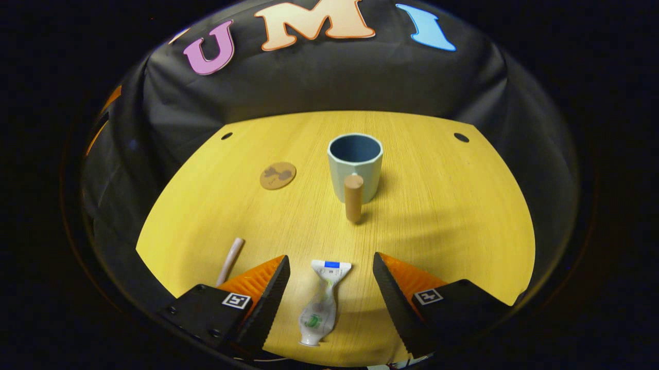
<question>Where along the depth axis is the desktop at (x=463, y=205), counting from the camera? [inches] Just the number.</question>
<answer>9.4</answer>
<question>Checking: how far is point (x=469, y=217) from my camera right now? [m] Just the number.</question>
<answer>0.221</answer>
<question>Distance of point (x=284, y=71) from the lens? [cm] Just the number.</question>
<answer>40.5</answer>
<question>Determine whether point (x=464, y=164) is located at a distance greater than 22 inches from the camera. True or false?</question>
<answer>False.</answer>
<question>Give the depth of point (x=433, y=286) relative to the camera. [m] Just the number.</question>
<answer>0.073</answer>
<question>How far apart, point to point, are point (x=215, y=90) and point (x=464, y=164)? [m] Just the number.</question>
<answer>0.904</answer>
